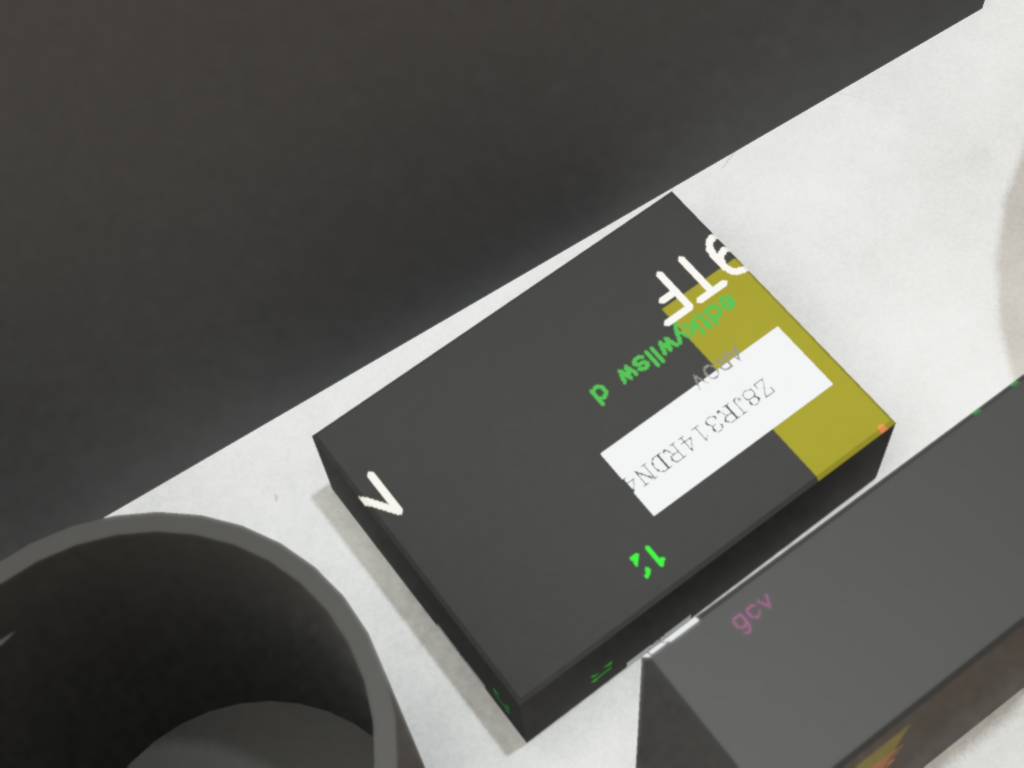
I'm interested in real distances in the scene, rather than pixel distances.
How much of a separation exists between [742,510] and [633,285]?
0.167 feet

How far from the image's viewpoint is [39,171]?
0.245 metres

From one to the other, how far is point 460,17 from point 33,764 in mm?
142

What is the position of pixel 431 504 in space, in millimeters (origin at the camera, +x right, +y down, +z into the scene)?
(-15, 22, 304)

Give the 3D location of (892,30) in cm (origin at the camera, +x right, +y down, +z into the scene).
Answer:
(8.4, -7.8, 36.4)

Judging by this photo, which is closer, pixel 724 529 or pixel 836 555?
pixel 836 555

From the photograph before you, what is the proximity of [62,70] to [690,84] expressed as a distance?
0.468ft

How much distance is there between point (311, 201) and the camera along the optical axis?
0.952ft

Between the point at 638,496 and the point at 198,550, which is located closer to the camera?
the point at 198,550

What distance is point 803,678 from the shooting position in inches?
8.89

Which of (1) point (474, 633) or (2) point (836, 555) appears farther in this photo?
(1) point (474, 633)

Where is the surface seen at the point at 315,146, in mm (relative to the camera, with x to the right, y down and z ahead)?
(-33, -40, 278)

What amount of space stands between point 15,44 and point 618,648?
149 mm

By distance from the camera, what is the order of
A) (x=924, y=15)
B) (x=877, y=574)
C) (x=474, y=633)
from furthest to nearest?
(x=924, y=15)
(x=474, y=633)
(x=877, y=574)

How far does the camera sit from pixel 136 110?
24.6 cm

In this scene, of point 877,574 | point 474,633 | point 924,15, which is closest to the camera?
point 877,574

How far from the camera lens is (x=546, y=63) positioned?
0.298 meters

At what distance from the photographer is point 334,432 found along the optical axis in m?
0.311

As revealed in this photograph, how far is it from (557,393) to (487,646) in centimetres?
5.1

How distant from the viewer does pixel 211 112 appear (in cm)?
25.6

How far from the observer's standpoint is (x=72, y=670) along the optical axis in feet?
0.873

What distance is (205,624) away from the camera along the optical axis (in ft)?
0.890

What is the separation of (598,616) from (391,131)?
0.303 ft
